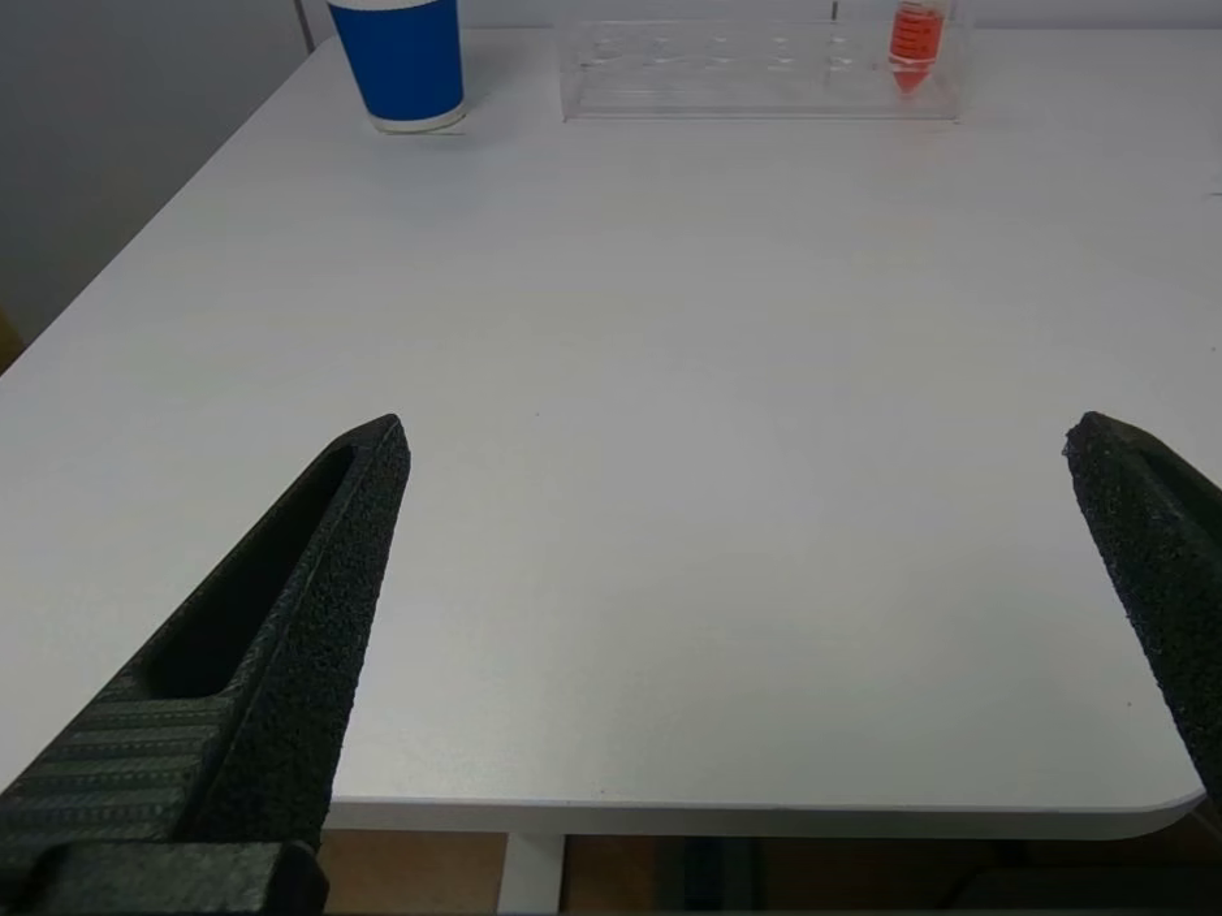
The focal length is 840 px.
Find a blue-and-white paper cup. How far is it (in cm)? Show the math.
Position in the image: (398, 80)
Edges: (352, 67), (460, 60)
Apparent size = √((460 - 352)² + (67 - 60)²) = 108 px
Actual size ≈ 6.1 cm
Depth = focal length × actual size / apparent size = 840 × 6.1 / 108 = 47.4 cm
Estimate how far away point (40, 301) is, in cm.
89.0
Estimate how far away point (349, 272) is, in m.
0.394
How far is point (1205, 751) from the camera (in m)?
0.087
